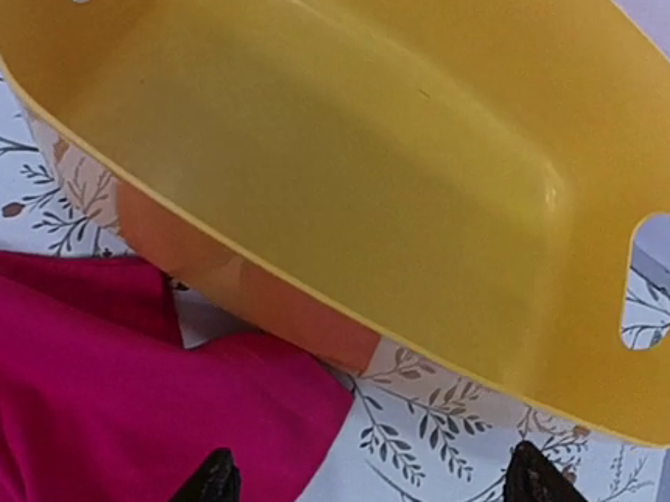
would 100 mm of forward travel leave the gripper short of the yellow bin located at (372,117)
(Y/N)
Y
